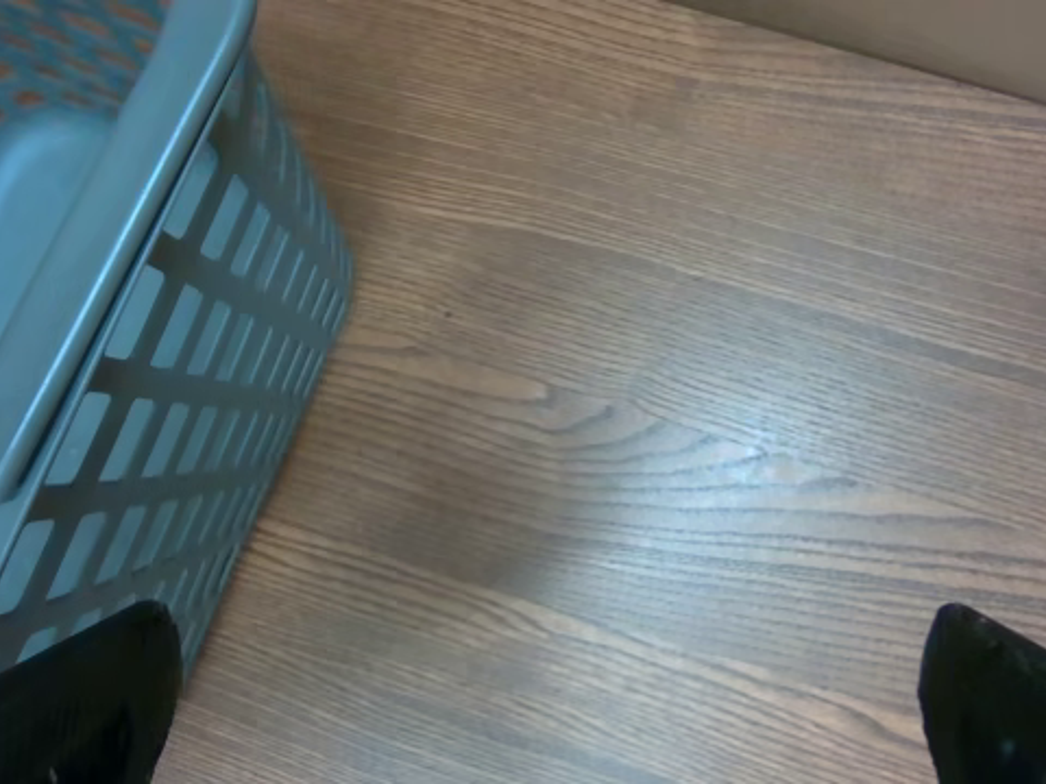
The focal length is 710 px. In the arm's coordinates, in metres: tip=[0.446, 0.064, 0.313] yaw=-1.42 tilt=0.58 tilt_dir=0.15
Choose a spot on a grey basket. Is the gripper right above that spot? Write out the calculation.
Grey basket: pixel (96, 264)
Where the gripper would land: (535, 518)
Error right in the picture ≈ -0.095 m
Error up in the picture ≈ 0.067 m
Picture right, in the arm's axes = (cos(yaw), sin(yaw)) = (cos(-1.42), sin(-1.42)) = (0.150, -0.989)
Picture up, in the arm's axes = (-sin(yaw), cos(yaw)) = (0.989, 0.150)
Move = error right · picture right + error up · picture up = -0.095 · (0.150, -0.989) + 0.067 · (0.989, 0.150) = (0.052, 0.104) m
New position = tip + move = (0.446, 0.064) + (0.052, 0.104) = (0.498, 0.168) m
Distance to move = √(0.052² + 0.104²) = 0.116 m
Lined up (within 0.02 m)? 0.116 ≥ 0.02, so no
